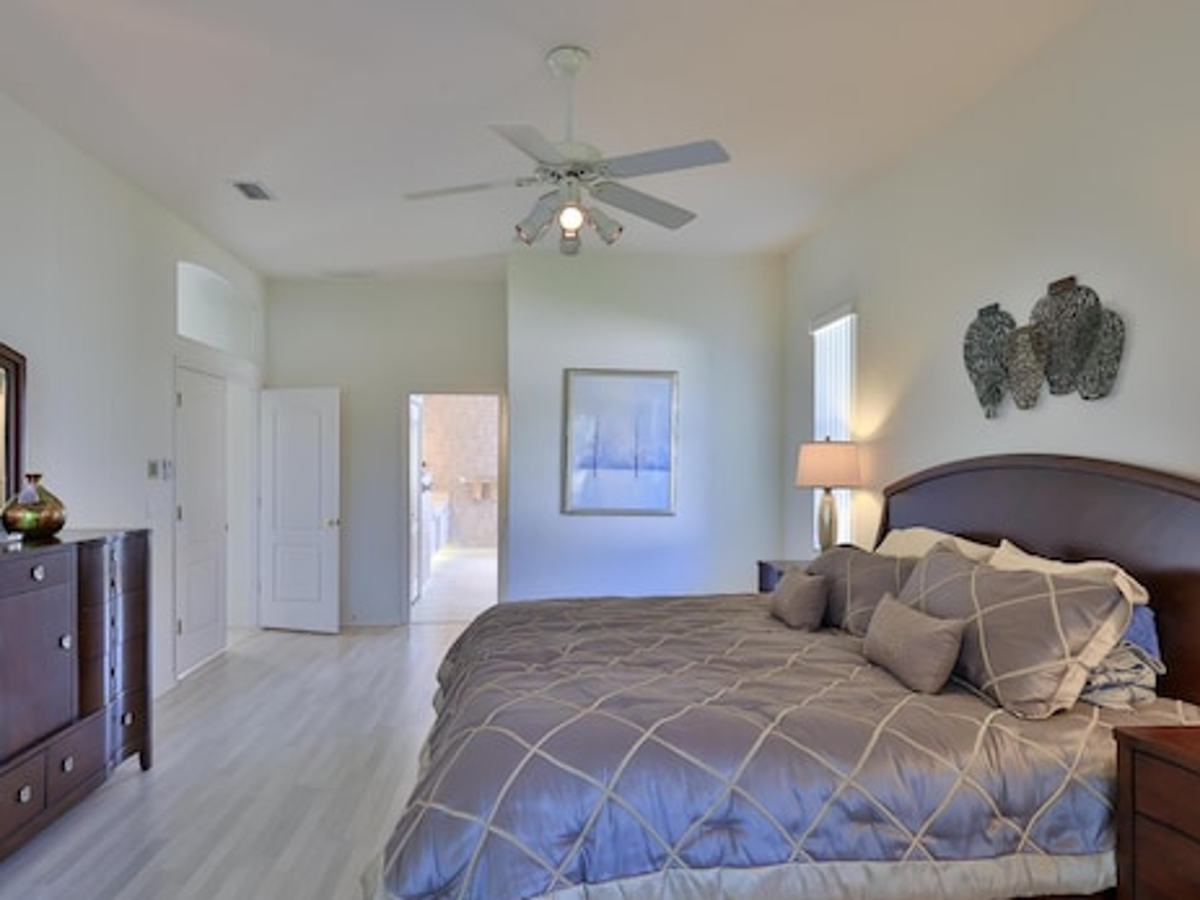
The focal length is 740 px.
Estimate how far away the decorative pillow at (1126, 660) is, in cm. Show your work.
Opposite edges: (1152, 609), (1090, 704)
Physical size ≈ 31.7 cm
Apparent size = √((1152 - 1090)² + (704 - 609)²) = 113 px
Distance from the camera = focal length · physical size / apparent size = 740 · 31.7 / 113 = 207.6 cm
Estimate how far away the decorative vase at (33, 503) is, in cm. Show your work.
Opposite edges: (41, 474), (5, 530)
Physical size ≈ 26.8 cm
Apparent size = √((41 - 5)² + (530 - 474)²) = 67 px
Distance from the camera = focal length · physical size / apparent size = 740 · 26.8 / 67 = 296.0 cm
